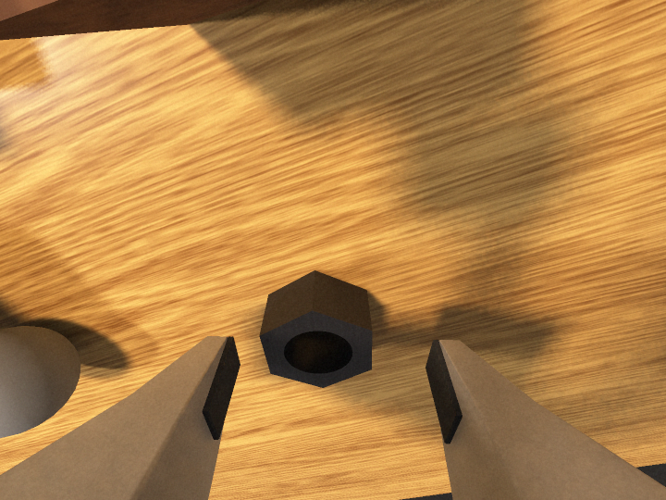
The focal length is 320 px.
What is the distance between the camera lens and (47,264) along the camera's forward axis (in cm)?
11.8

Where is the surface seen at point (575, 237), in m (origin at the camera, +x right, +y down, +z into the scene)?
(0.084, -0.004, 0.112)

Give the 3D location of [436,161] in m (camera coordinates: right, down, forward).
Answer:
(0.030, -0.026, 0.096)

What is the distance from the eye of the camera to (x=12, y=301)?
0.422 feet

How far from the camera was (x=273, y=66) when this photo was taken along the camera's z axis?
81 millimetres

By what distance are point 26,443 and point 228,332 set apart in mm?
176

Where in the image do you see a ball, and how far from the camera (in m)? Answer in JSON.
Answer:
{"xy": [34, 377], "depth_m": 0.115}

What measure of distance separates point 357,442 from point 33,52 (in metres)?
0.226

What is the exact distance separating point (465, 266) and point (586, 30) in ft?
0.239

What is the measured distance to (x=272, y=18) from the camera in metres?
0.075

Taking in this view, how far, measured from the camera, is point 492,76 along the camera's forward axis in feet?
0.272

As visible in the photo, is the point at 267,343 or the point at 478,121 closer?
the point at 478,121

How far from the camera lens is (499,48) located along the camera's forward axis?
0.260 ft

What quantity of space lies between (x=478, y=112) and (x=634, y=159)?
0.051m

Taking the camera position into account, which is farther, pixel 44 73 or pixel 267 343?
pixel 267 343

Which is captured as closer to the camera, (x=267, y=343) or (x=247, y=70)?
(x=247, y=70)

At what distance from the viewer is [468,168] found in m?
0.097

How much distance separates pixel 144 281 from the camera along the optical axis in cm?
12.3

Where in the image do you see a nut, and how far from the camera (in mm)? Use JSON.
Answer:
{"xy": [317, 312], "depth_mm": 104}
